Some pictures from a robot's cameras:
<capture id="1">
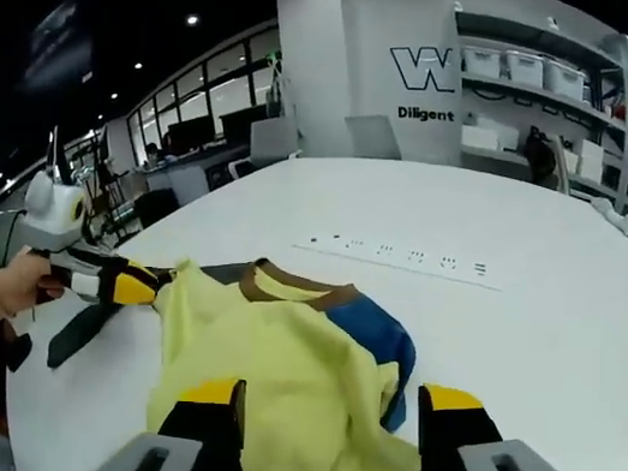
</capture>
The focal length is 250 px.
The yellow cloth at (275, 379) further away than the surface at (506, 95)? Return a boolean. false
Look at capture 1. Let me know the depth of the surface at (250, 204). 21.9 inches
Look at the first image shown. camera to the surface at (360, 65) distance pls 80.5 inches
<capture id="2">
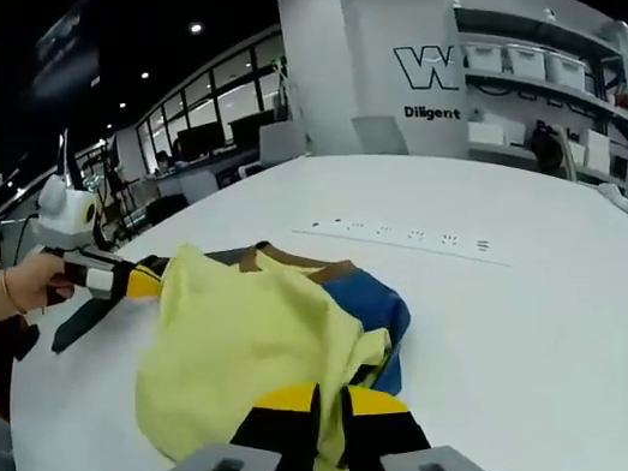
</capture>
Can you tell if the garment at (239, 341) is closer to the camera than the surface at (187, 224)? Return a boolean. true
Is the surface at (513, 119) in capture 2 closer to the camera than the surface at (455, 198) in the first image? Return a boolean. false
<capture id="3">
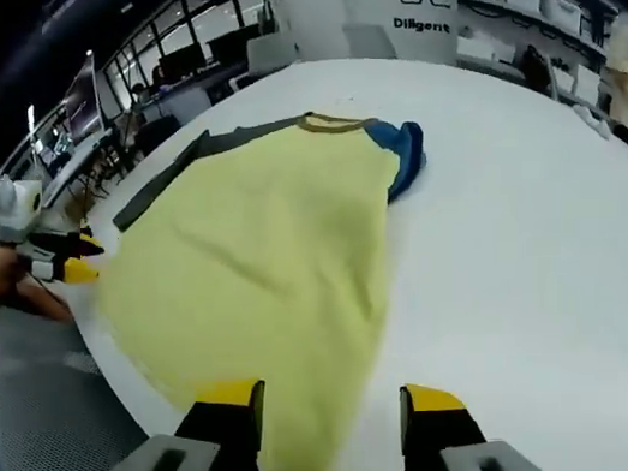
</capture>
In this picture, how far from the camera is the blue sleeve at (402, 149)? 10.3 inches
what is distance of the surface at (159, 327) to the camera 7.6 inches
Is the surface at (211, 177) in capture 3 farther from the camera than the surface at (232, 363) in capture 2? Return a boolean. true
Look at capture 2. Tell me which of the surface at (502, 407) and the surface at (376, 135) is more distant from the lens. the surface at (376, 135)
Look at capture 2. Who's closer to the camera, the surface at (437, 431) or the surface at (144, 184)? the surface at (437, 431)
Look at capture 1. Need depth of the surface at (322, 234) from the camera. 15.0 inches
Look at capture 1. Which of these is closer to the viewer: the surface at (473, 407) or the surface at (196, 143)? the surface at (473, 407)
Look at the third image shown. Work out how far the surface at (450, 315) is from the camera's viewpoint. 6.1 inches
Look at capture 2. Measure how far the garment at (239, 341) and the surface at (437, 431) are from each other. 5.4 inches
